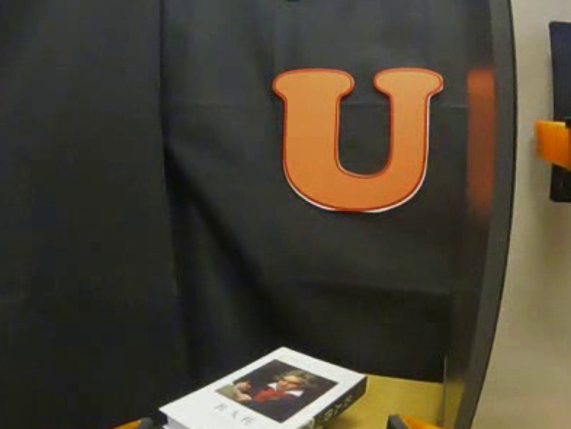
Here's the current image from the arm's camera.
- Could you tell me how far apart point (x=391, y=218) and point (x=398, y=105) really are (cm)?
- Around 23.4 cm.
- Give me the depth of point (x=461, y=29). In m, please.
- Around 0.758 m.
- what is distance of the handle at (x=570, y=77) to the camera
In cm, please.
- Around 27.4 cm.
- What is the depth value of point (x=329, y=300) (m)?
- Around 0.891 m.
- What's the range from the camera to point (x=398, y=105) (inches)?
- Around 31.6 in.
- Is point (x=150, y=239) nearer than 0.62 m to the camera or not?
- Nope.
